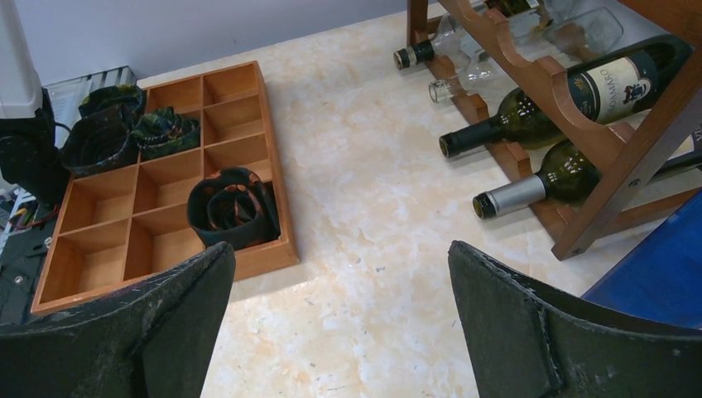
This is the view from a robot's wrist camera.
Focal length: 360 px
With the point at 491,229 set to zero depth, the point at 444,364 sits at -7.4 cm.
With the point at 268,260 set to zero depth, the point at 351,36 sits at 28.2 cm.
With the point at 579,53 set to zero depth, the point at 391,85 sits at 9.3 cm.
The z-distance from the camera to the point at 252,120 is 54.2 cm.
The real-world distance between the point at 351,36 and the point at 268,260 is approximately 47.1 cm.
